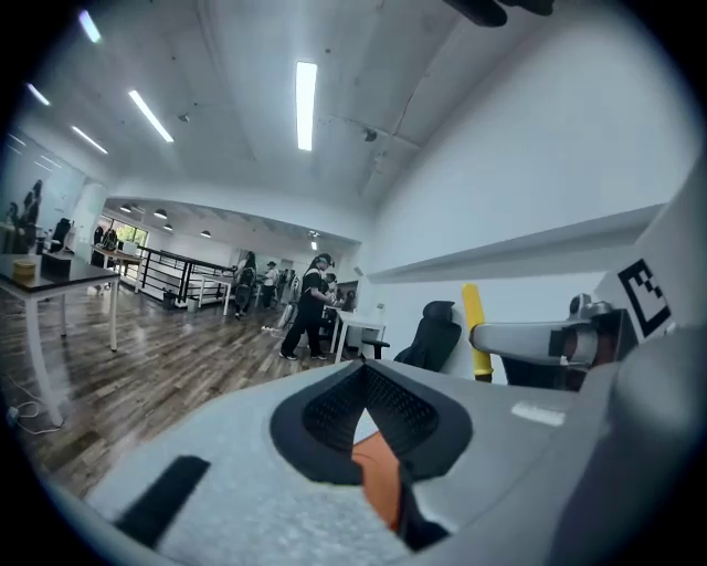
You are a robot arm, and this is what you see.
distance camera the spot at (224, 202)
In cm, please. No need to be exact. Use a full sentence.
The spot at (224, 202) has a depth from the camera of 262 cm.

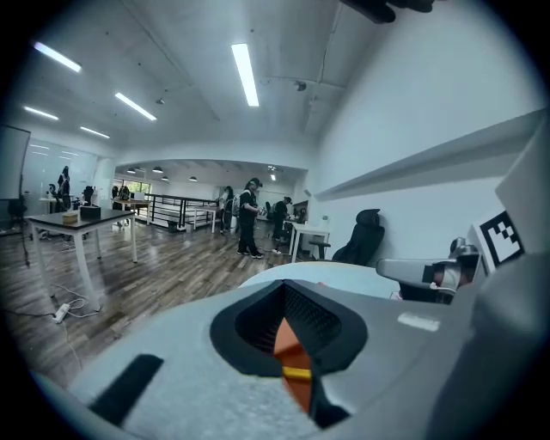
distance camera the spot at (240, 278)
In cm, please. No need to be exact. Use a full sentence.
The spot at (240, 278) has a depth from the camera of 165 cm.

